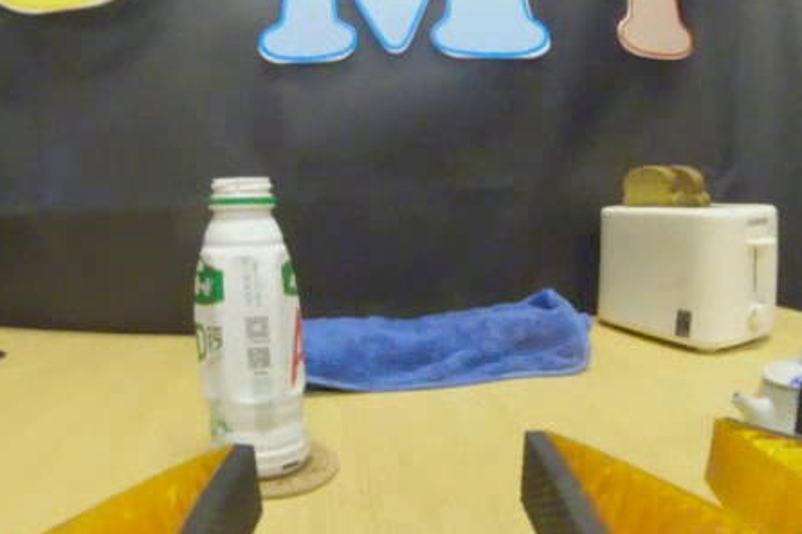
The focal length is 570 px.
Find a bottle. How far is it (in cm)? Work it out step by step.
Pixel: (246, 284)
Edge pixels: (195, 330), (299, 323)
Size in pixels = √((299 - 195)² + (330 - 323)²) = 104 px
Real size ≈ 6.3 cm
Depth = focal length · real size / size in pixels = 570 · 6.3 / 104 = 34.5 cm
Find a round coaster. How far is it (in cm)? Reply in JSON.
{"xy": [276, 486], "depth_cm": 31.2}
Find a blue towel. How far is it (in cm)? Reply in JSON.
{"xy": [501, 341], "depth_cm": 55.2}
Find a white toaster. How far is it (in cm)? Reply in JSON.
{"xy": [685, 251], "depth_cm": 54.2}
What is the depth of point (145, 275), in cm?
68.0
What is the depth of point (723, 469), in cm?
12.1
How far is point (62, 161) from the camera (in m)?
0.659
